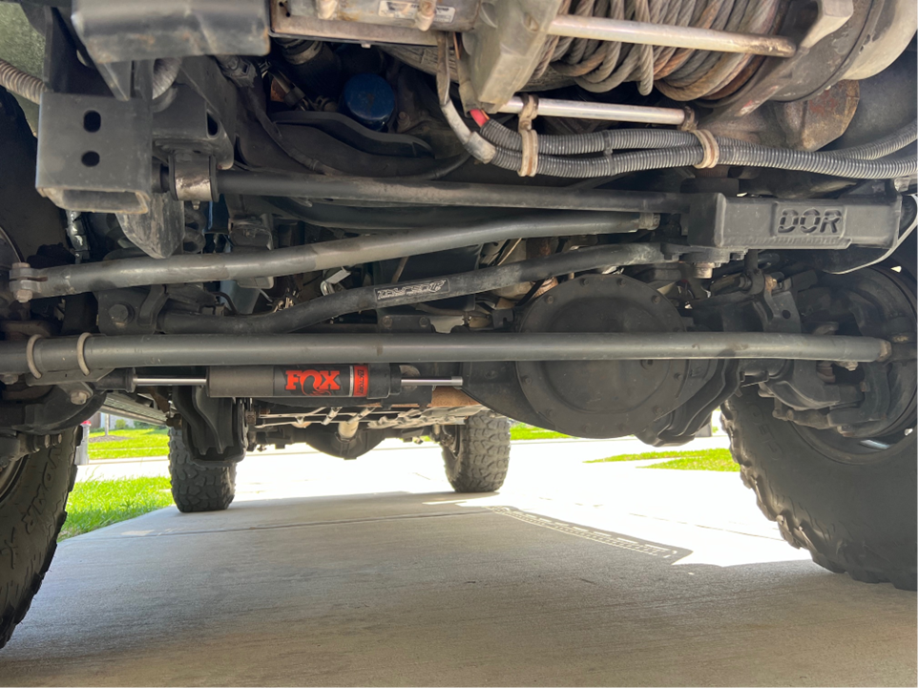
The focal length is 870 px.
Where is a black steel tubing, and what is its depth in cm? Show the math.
Pixel: (311, 255)
Endpoints: (15, 288), (650, 217)
Span in the image = √((650 − 15)² + (288 − 217)²) = 639 px
Physical span ≈ 77.2 cm
Distance from the camera = focal length × physical span / span in the image = 870 × 77.2 / 639 = 105.1 cm
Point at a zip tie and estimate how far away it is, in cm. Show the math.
Pixel: (529, 135)
Endpoints: (529, 93), (529, 176)
Span in the image = 176 − 93 = 83 px
Physical span ≈ 8.6 cm
Distance from the camera = focal length × physical span / span in the image = 870 × 8.6 / 83 = 90.1 cm
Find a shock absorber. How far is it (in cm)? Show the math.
Pixel: (288, 381)
Endpoints: (96, 384), (460, 381)
Span in the image = √((460 − 96)² + (384 − 381)²) = 364 px
Physical span ≈ 50.0 cm
Distance from the camera = focal length × physical span / span in the image = 870 × 50.0 / 364 = 119.5 cm
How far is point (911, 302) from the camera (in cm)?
133.9
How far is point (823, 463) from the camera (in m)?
1.539
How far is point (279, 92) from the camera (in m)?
1.050
